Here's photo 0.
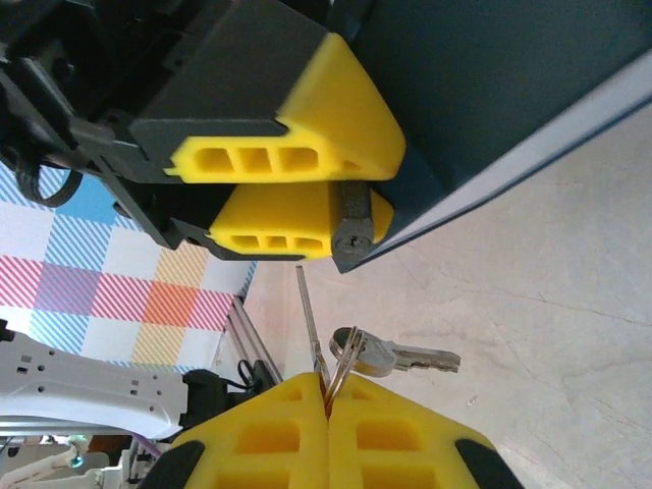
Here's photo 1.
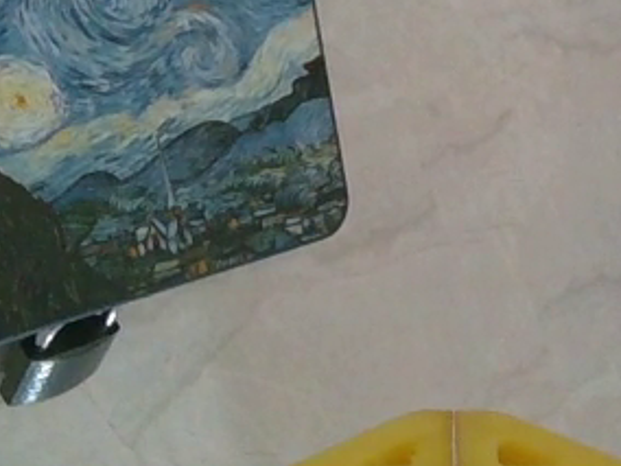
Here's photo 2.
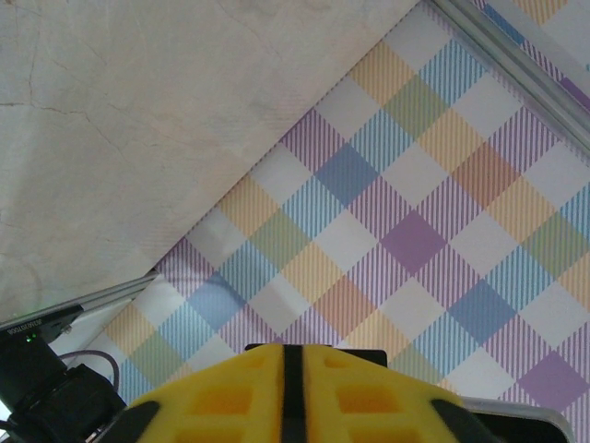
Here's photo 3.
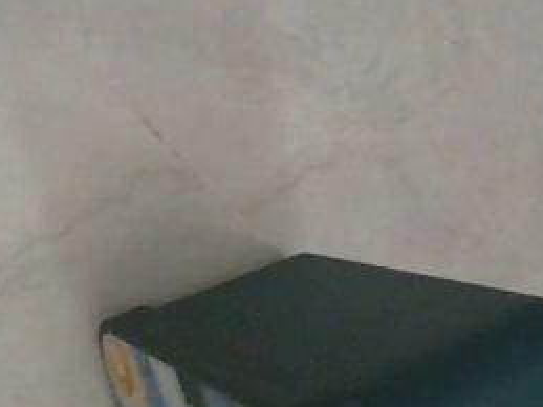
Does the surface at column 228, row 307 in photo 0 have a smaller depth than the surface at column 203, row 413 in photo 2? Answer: no
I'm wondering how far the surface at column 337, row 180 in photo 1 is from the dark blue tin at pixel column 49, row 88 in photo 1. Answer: 10.8 centimeters
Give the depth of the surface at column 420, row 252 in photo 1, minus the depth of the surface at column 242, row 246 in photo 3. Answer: 17.1 centimeters
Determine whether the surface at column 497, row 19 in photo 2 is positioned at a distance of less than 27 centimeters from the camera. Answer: no
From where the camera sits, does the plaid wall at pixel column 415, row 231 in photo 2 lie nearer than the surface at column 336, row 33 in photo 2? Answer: no
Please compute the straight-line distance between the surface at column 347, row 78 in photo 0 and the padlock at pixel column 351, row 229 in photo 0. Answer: 4.0 centimeters
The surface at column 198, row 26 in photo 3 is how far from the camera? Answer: 27.0 centimeters
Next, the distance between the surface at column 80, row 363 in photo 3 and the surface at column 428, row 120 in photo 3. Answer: 15.7 centimeters
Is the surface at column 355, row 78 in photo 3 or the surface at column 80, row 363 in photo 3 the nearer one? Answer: the surface at column 80, row 363 in photo 3
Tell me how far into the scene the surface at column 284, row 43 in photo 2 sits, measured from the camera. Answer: 35.3 centimeters
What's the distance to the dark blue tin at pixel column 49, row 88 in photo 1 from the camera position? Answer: 23.9 centimeters
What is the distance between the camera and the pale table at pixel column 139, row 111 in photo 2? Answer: 26.4 centimeters
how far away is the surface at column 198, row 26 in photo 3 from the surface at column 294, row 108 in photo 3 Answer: 4.4 centimeters
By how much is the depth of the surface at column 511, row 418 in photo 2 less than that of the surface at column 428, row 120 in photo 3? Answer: 18.3 centimeters
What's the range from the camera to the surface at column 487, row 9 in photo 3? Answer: 32.7 centimeters
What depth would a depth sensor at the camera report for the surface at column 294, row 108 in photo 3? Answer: 28.9 centimeters
